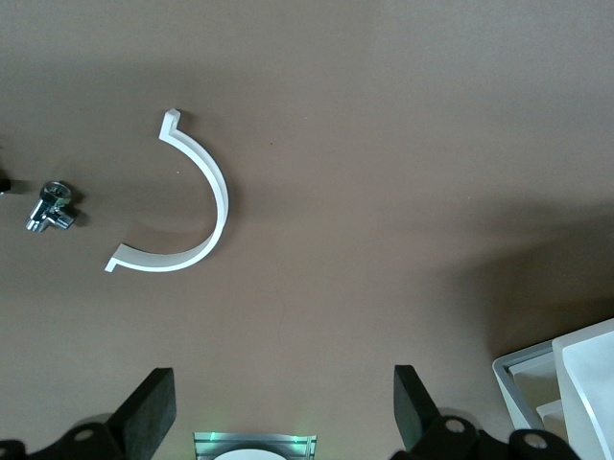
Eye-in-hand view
Input: Is the small metal fitting at (53, 205) less than 100 mm from where the fingers end? True or false?
Output: False.
